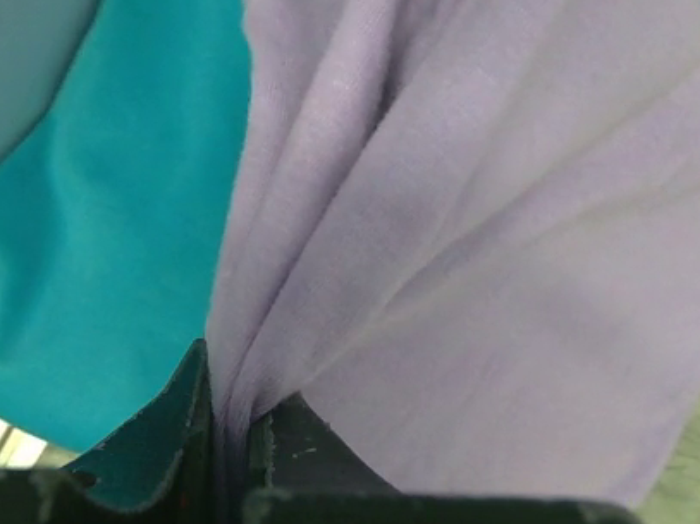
In three-dimensional space, how far apart are pixel 685,354 and pixel 379,332? Roughly is fine. About 120 mm apart.
What's the depth to pixel 379,332? Roughly is fine. The camera is 172 mm from pixel 379,332.
what is distance of pixel 217,468 to the camera
Roughly is fine. Estimated at 82 mm.
Please estimate how far pixel 362,279 lies from pixel 217,468. Roughly is fine. ~59 mm
Range to pixel 351,401? Roughly is fine. It's 180 mm away.
I want to know how far pixel 362,279 is from the camera. Roughly is fine. About 133 mm from the camera.
Quick one: depth of pixel 685,354? Roughly is fine. It's 232 mm away.
